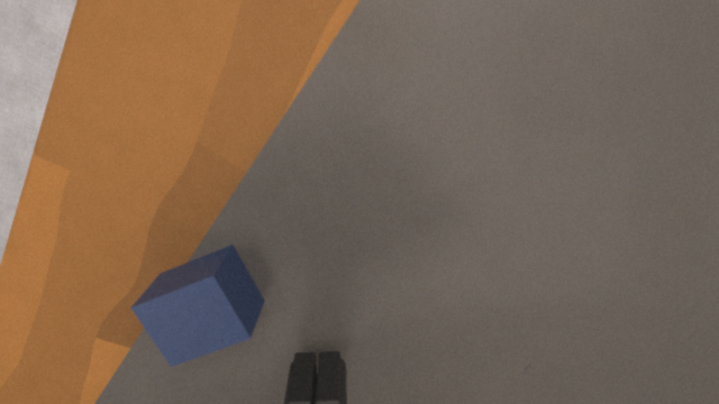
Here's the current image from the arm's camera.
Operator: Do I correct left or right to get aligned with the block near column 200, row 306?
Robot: Left
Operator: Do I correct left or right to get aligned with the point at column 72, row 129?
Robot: Left
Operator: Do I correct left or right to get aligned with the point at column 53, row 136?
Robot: Left
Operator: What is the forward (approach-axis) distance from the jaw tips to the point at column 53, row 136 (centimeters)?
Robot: 0.8 cm
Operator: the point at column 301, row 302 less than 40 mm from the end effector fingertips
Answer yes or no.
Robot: Yes
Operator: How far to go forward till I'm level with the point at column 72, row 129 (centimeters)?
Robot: 0.8 cm
